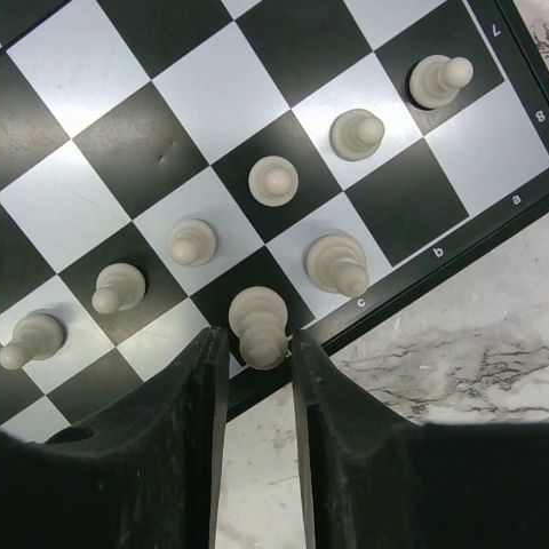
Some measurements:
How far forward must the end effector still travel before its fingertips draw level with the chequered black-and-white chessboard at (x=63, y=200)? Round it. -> Looks like 4 cm.
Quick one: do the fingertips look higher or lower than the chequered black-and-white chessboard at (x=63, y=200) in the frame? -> In the frame, the fingertips appear lower than the chequered black-and-white chessboard at (x=63, y=200).
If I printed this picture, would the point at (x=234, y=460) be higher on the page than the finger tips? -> Nope.
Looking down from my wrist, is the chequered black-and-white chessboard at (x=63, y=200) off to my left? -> Yep
